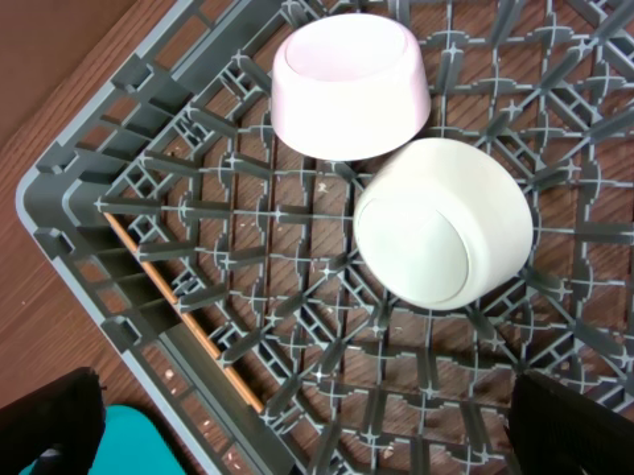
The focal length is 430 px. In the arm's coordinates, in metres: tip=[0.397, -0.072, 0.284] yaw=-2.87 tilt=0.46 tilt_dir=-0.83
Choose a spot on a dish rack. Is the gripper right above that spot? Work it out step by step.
Dish rack: pixel (307, 376)
Where the gripper would land: (372, 278)
Offset right in the picture ≈ -0.062 m
Offset up in the picture ≈ -0.101 m
Picture right, in the arm's axes = (cos(yaw), sin(yaw)) = (cos(-2.87), sin(-2.87)) = (-0.963, -0.268)
Picture up, in the arm's axes = (-sin(yaw), cos(yaw)) = (0.268, -0.963)
Move = offset right * picture right + offset up * picture up = -0.062 * (-0.963, -0.268) + (-0.101) * (0.268, -0.963) = (0.033, 0.114) m
New position = tip + move = (0.397, -0.072) + (0.033, 0.114) = (0.430, 0.042) m
Length of the move = sqrt(0.033^2 + 0.114^2) = 0.119 m
Lined up (within 0.02 m)? 0.119 >= 0.02, so no
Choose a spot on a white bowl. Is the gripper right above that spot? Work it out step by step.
White bowl: pixel (443, 217)
Where the gripper would land: (372, 278)
Offset right in the picture ≈ 0.044 m
Offset up in the picture ≈ 0.042 m
Picture right, in the arm's axes = (cos(yaw), sin(yaw)) = (cos(-2.87), sin(-2.87)) = (-0.963, -0.268)
Picture up, in the arm's axes = (-sin(yaw), cos(yaw)) = (0.268, -0.963)
Move = offset right * picture right + offset up * picture up = 0.044 * (-0.963, -0.268) + 0.042 * (0.268, -0.963) = (-0.031, -0.052) m
New position = tip + move = (0.397, -0.072) + (-0.031, -0.052) = (0.366, -0.124) m
Length of the move = sqrt((-0.031)^2 + (-0.052)^2) = 0.061 m
Lined up (within 0.02 m)? 0.061 >= 0.02, so no
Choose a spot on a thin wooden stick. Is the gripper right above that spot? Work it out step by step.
Thin wooden stick: pixel (152, 271)
Where the gripper would land: (372, 278)
Offset right in the picture ≈ -0.210 m
Offset up in the picture ≈ -0.008 m
Picture right, in the arm's axes = (cos(yaw), sin(yaw)) = (cos(-2.87), sin(-2.87)) = (-0.963, -0.268)
Picture up, in the arm's axes = (-sin(yaw), cos(yaw)) = (0.268, -0.963)
Move = offset right * picture right + offset up * picture up = -0.210 * (-0.963, -0.268) + (-0.008) * (0.268, -0.963) = (0.200, 0.064) m
New position = tip + move = (0.397, -0.072) + (0.200, 0.064) = (0.597, -0.008) m
Length of the move = sqrt(0.200^2 + 0.064^2) = 0.210 m
Lined up (within 0.02 m)? 0.210 >= 0.02, so no
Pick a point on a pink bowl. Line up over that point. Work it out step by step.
Pink bowl: pixel (352, 93)
Where the gripper would land: (372, 278)
Offset right in the picture ≈ -0.010 m
Offset up in the picture ≈ 0.119 m
Picture right, in the arm's axes = (cos(yaw), sin(yaw)) = (cos(-2.87), sin(-2.87)) = (-0.963, -0.268)
Picture up, in the arm's axes = (-sin(yaw), cos(yaw)) = (0.268, -0.963)
Move = offset right * picture right + offset up * picture up = -0.010 * (-0.963, -0.268) + 0.119 * (0.268, -0.963) = (0.042, -0.112) m
New position = tip + move = (0.397, -0.072) + (0.042, -0.112) = (0.439, -0.184) m
Length of the move = sqrt(0.042^2 + (-0.112)^2) = 0.120 m
Lined up to begin with (within 0.02 m)? 0.120 >= 0.02, so no
